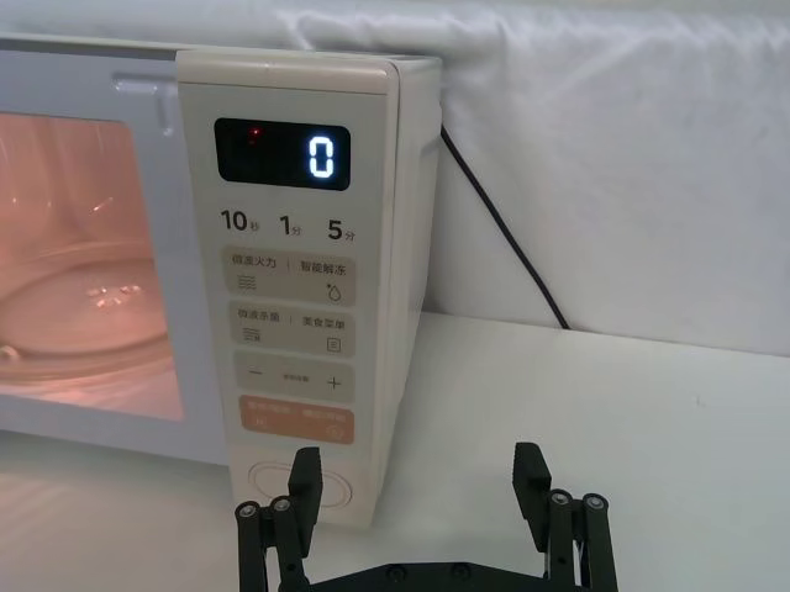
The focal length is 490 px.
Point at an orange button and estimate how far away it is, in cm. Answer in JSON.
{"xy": [294, 426], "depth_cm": 24.4}
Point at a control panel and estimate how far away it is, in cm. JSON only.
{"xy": [289, 284], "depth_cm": 20.9}
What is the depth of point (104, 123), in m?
0.189
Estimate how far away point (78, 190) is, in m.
0.518
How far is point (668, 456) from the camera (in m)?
0.361
